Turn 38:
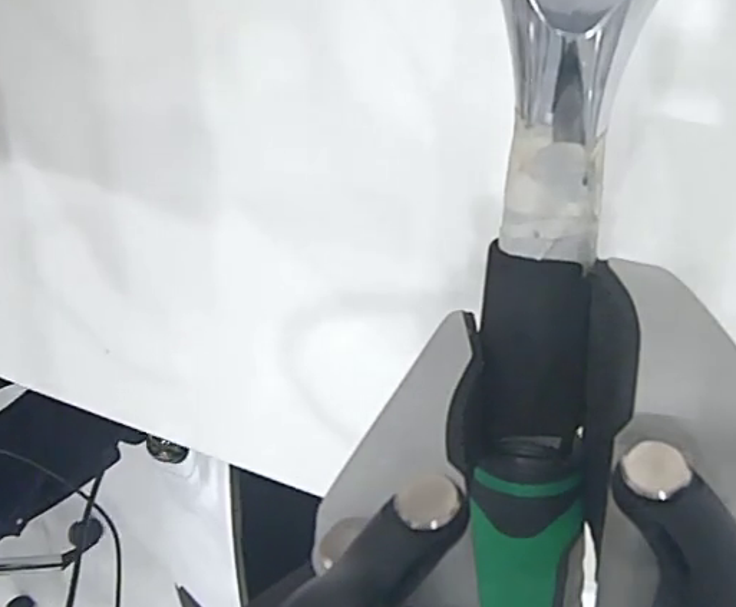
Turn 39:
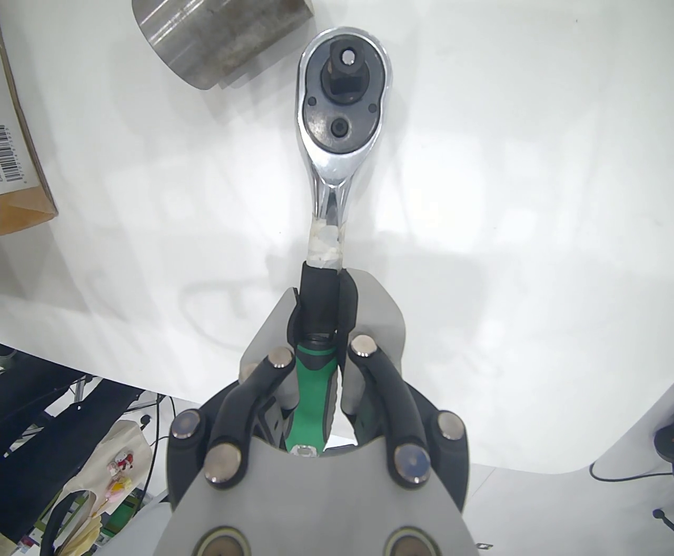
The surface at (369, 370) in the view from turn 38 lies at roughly 226 mm from the camera.
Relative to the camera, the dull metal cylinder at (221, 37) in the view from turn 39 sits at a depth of 77 mm.
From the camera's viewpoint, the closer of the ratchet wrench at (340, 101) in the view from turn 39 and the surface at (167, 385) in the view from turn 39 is the ratchet wrench at (340, 101) in the view from turn 39.
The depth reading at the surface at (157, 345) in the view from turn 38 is 271 mm.
